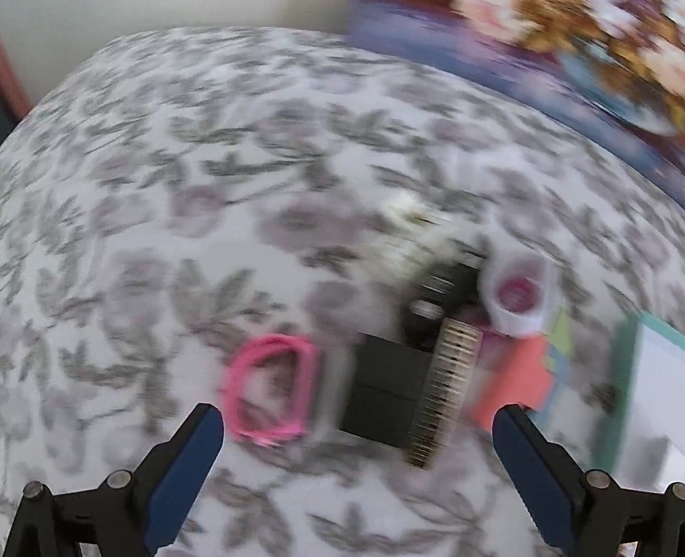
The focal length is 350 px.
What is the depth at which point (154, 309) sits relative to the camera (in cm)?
20.6

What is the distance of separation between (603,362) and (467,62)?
329mm

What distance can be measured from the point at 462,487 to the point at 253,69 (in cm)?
42.9

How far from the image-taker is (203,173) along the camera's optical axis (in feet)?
0.84

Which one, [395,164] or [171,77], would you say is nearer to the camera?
[395,164]

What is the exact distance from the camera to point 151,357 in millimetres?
192

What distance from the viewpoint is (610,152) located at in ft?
0.96

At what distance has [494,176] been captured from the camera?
259 mm

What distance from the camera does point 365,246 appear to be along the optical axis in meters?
0.23

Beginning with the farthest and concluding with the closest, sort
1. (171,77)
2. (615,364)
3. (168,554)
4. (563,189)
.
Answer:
(171,77), (563,189), (615,364), (168,554)

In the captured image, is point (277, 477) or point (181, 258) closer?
point (277, 477)

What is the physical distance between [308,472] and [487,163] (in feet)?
0.89

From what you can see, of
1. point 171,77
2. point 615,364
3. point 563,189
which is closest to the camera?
point 615,364

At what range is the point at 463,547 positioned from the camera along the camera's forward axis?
5.73 inches

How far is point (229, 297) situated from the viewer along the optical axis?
0.691 feet

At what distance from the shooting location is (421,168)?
0.847 ft

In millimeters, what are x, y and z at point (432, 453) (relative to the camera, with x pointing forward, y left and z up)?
(155, -46, -89)

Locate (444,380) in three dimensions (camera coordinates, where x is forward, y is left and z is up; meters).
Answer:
(0.165, -0.052, -0.052)

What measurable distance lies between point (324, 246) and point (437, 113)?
0.18 meters

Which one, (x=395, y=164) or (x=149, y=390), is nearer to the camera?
(x=149, y=390)

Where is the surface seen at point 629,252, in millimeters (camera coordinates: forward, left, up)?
(234, -262, 32)

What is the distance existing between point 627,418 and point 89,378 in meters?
0.36

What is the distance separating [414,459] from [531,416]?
2.91 inches
